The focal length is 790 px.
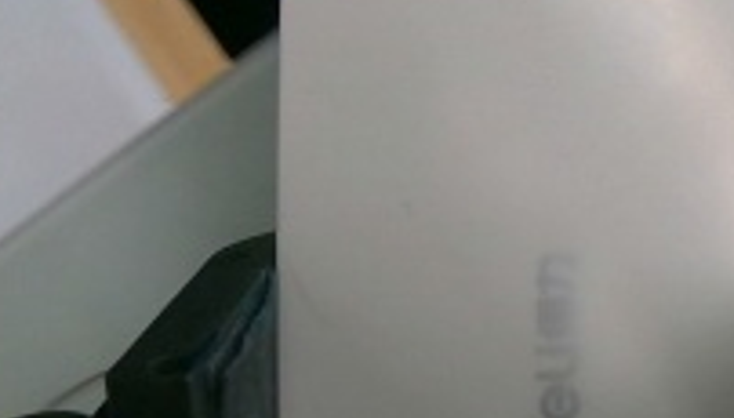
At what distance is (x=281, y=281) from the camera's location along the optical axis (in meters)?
0.088

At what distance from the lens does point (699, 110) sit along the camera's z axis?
8.5 cm

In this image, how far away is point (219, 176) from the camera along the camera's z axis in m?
0.130

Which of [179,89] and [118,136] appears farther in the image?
[179,89]

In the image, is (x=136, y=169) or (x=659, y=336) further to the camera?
(x=136, y=169)

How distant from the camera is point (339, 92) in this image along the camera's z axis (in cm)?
8.9

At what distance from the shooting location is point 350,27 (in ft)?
0.295

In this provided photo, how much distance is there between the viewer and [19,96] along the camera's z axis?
348 mm

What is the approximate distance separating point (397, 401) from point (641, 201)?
3.5 cm

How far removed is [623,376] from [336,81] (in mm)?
45

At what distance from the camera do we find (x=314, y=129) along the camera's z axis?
0.089 m

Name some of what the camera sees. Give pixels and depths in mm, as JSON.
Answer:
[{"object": "white eraser", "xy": [550, 267], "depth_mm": 84}]

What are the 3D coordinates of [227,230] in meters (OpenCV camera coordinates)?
(-0.022, 0.004, 0.130)

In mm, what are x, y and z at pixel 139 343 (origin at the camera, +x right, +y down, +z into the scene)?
(-21, 12, 76)

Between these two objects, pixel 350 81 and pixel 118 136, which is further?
pixel 118 136

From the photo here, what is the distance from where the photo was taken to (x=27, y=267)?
5.28 inches
